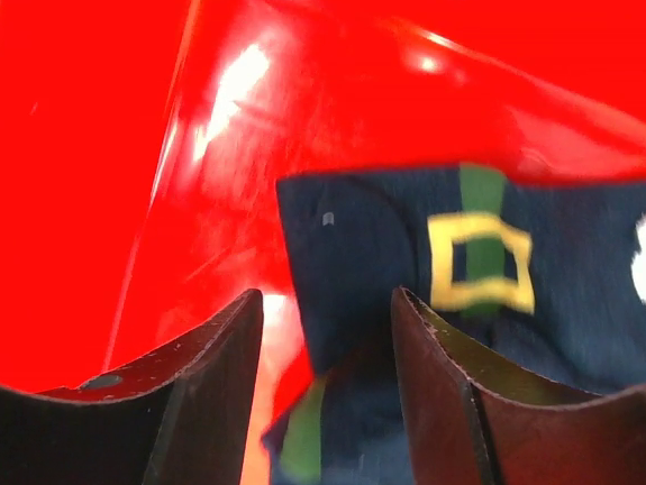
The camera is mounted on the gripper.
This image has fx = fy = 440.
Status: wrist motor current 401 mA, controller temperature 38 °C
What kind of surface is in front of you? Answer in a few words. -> A shiny red surface
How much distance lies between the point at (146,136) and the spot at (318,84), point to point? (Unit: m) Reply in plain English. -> 0.061 m or so.
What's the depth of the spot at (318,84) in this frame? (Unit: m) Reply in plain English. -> 0.145 m.
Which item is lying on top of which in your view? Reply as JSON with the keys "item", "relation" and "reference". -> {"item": "dark cloth", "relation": "on", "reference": "red surface"}
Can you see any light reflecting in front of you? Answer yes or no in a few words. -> Yes, bright reflections are visible.
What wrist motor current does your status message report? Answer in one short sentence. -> The wrist motor current is 401 mA.
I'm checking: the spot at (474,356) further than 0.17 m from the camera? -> Nope
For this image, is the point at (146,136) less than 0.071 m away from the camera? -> Nope
